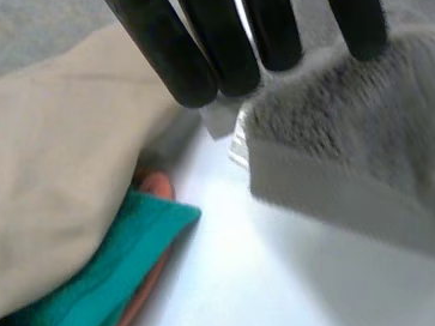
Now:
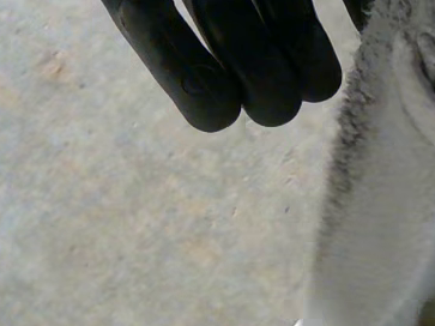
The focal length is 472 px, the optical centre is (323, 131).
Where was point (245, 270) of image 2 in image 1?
[42, 49]
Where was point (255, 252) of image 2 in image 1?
[54, 32]
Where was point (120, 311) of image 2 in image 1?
out of view
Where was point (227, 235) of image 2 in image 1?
[18, 11]
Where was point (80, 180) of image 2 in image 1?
out of view
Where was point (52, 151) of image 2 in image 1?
out of view
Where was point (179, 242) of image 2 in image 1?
out of view
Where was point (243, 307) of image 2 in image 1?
hidden
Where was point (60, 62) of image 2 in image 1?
out of view
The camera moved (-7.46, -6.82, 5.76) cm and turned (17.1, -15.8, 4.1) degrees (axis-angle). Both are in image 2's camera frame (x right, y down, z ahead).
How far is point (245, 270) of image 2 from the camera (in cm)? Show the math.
In image 1: (42, 49)
Lens distortion: small
Without the rotation = (42, 49) rotated by (-17.1, 15.8, -4.1) degrees = (198, 207)
Parallax in y = 207 - 270 = -63 px
Pixels from centre = 207 - 131 = 76 px
Depth = (focal length · move down - pixels from centre · move ahead) / parallax = (472 · (-6.82) - 76 · 5.76) / (-63) = (-3219.04 - 437.76) / (-63) = -3656.8 / (-63) = 58.0 cm
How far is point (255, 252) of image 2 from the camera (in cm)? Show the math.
In image 1: (54, 32)
Lens distortion: small
Without the rotation = (54, 32) rotated by (-17.1, 15.8, -4.1) degrees = (208, 191)
Parallax in y = 191 - 252 = -61 px
Pixels from centre = 191 - 131 = 60 px
Depth = (focal length · move down - pixels from centre · move ahead) / parallax = (472 · (-6.82) - 60 · 5.76) / (-61) = (-3219.04 - 345.6) / (-61) = -3564.64 / (-61) = 58.4 cm
